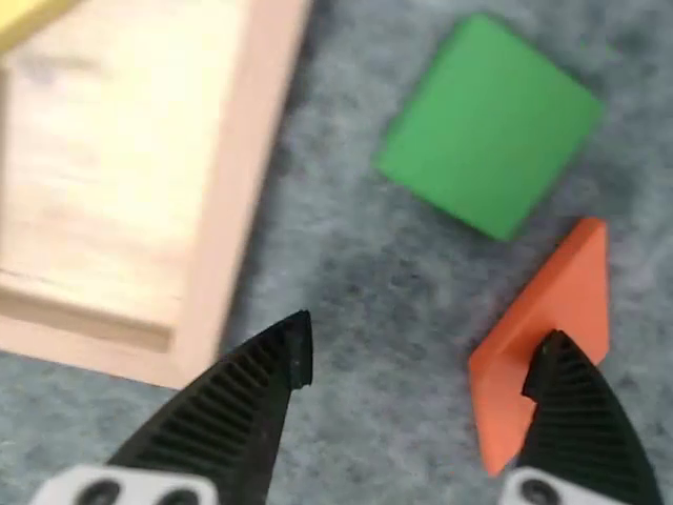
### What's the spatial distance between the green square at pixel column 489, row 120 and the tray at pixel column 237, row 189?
Somewhere around 5.8 cm.

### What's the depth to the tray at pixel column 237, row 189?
Estimated at 11.1 cm.

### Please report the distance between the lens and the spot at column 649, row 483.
Maybe 7.5 cm.

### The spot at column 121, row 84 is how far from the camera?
I'd estimate 10.3 cm.

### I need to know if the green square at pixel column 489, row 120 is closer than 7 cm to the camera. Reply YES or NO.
NO

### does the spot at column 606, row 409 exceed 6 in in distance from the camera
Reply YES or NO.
NO

